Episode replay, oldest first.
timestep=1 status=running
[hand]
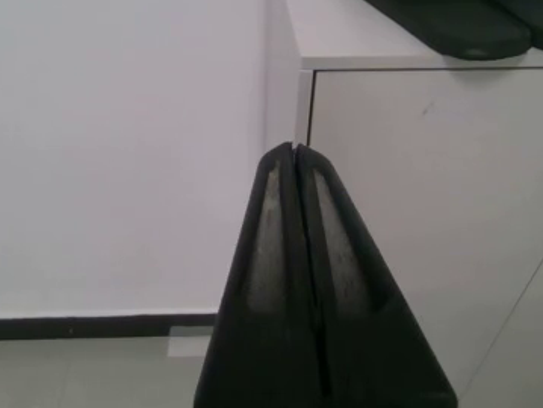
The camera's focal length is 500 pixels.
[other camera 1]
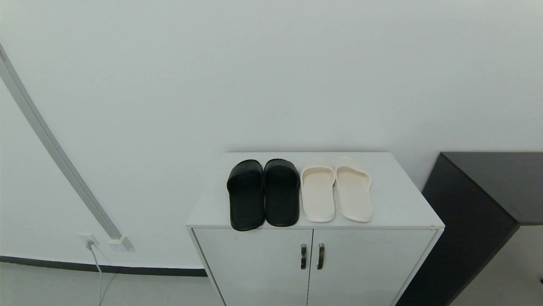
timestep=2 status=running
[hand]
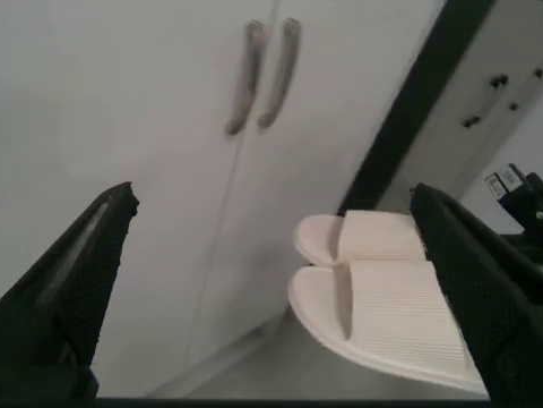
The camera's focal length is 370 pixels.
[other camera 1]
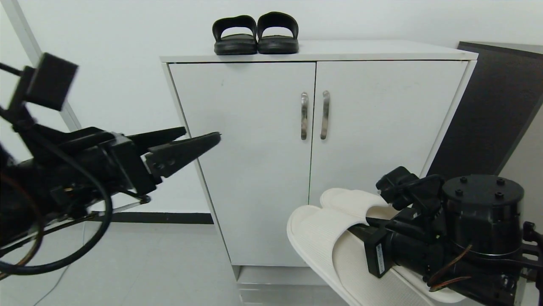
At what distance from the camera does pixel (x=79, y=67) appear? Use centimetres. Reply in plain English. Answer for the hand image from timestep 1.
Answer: Along the camera's viewing axis, pixel (x=79, y=67) is 56.7 centimeters out.
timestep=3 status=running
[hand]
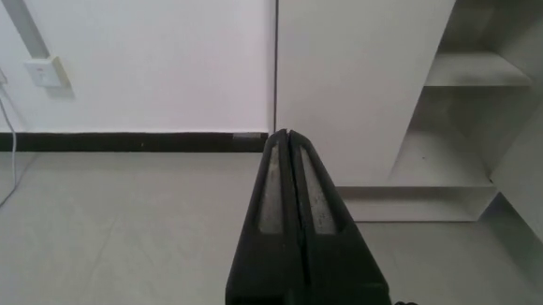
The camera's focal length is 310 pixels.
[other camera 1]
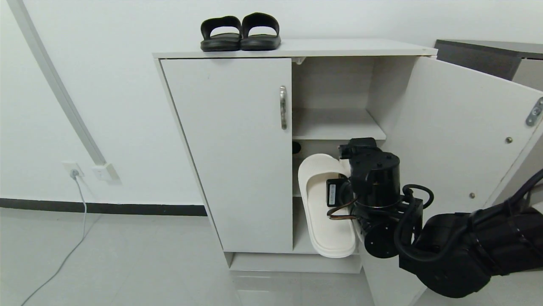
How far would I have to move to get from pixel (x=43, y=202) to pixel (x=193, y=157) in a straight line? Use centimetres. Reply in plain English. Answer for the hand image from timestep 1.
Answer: Pixel (x=43, y=202) and pixel (x=193, y=157) are 23.5 centimeters apart.
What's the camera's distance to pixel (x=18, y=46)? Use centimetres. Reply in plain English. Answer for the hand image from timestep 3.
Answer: Pixel (x=18, y=46) appears at a camera distance of 65.9 centimeters.
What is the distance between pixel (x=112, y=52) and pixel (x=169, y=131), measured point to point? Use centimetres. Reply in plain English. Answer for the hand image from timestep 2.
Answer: The distance separating pixel (x=112, y=52) and pixel (x=169, y=131) is roughly 6.9 centimeters.
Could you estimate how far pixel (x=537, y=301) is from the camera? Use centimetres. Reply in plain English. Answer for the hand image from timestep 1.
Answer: Pixel (x=537, y=301) lies at roughly 51.8 centimeters from the camera.
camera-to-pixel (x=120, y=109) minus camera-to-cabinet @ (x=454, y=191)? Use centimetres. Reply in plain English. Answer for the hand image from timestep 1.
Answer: The range offset of pixel (x=120, y=109) beyond the cabinet @ (x=454, y=191) is 21.5 centimeters.
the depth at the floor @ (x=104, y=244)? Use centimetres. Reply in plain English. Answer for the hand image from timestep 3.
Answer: Seen from the camera, the floor @ (x=104, y=244) lies at a depth of 64.3 centimeters.
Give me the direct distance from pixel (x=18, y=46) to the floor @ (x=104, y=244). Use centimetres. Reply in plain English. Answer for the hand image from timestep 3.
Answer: From pixel (x=18, y=46) to the floor @ (x=104, y=244) it is 49.0 centimeters.
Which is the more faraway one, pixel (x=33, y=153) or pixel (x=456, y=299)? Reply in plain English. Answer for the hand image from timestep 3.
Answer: When pixel (x=33, y=153) and pixel (x=456, y=299) are compared by camera distance, the farther is pixel (x=33, y=153).
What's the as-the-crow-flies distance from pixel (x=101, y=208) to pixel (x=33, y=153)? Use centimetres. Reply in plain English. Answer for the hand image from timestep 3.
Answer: The estimated distance from pixel (x=33, y=153) to pixel (x=101, y=208) is 31.8 centimeters.
